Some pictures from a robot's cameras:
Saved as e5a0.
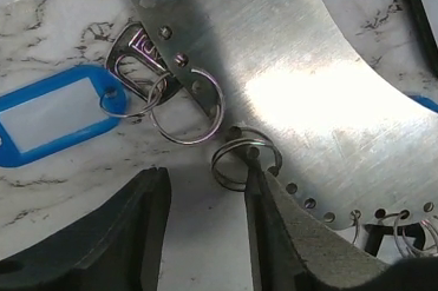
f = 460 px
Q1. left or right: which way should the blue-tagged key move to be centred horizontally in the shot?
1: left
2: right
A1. 2

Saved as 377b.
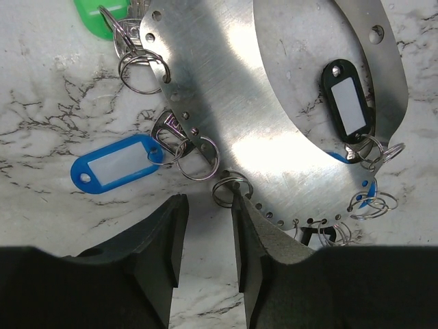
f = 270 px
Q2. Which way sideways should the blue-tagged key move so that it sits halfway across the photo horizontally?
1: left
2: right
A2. 2

